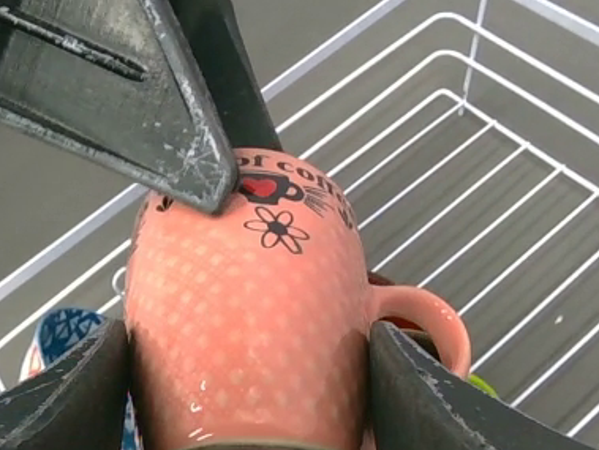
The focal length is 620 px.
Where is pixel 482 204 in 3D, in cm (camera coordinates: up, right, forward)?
(1.4, 12.9, 44.5)

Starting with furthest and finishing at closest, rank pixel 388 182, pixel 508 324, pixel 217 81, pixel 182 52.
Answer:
1. pixel 388 182
2. pixel 508 324
3. pixel 217 81
4. pixel 182 52

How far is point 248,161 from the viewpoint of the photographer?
160 millimetres

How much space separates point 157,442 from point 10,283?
26.4 centimetres

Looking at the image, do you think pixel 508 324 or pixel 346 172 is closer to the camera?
pixel 508 324

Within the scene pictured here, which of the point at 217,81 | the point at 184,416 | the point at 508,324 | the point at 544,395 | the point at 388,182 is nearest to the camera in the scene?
the point at 184,416

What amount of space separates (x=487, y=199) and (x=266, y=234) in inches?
13.25

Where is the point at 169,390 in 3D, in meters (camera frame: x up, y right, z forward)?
(-0.033, -0.026, 0.120)

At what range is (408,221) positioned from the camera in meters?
0.447

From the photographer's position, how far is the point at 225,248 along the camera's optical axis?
0.138 meters

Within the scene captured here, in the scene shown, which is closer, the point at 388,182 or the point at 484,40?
the point at 388,182

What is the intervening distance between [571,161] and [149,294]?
0.394 m

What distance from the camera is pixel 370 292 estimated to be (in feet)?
0.531

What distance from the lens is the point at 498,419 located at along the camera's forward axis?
8.9 centimetres

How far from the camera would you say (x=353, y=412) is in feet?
0.420

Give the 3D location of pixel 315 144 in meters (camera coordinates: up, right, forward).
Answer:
(0.064, 0.012, 0.498)

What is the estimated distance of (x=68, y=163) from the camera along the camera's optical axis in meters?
0.532

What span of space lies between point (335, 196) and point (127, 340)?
0.067 metres

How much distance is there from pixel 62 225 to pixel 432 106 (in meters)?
0.313

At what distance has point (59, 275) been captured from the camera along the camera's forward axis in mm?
473

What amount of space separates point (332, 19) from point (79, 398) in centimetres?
52.6

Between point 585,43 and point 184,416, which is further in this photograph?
point 585,43

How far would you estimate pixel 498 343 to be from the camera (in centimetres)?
39.0
